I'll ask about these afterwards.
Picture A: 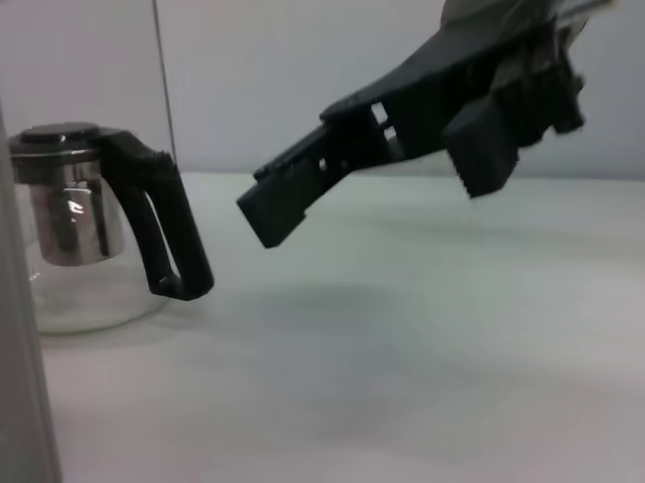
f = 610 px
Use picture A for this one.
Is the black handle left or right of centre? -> left
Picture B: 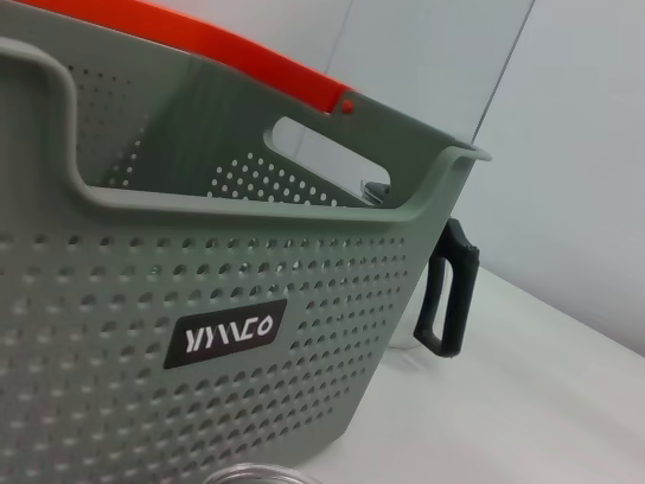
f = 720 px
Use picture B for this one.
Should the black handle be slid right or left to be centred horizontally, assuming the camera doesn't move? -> left
